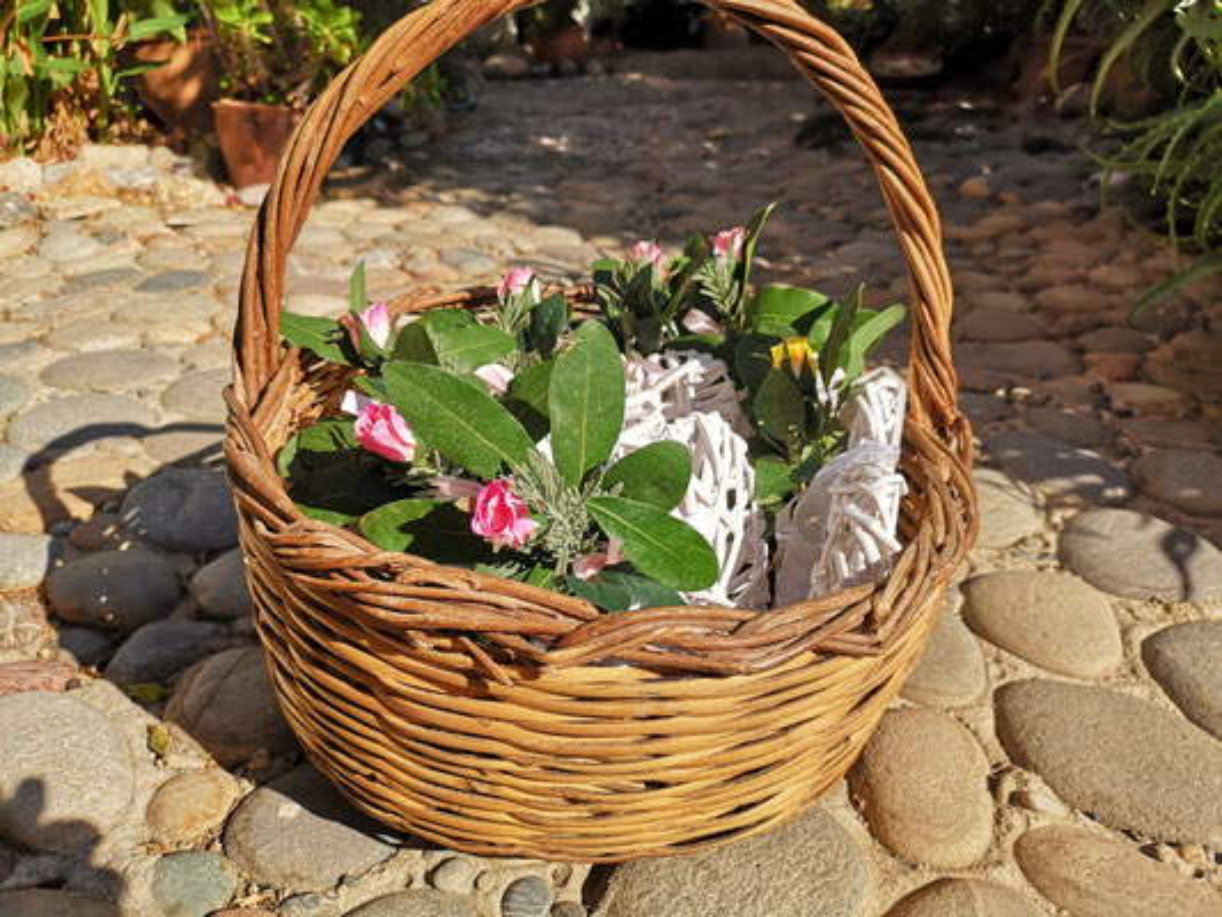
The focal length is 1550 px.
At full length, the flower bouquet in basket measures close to 0.27 meters.
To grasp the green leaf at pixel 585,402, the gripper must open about 0.03 meters.
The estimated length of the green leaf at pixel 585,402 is 0.07 meters.
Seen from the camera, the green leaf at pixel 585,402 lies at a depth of 0.64 meters.
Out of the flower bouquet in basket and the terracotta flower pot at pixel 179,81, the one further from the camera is the terracotta flower pot.
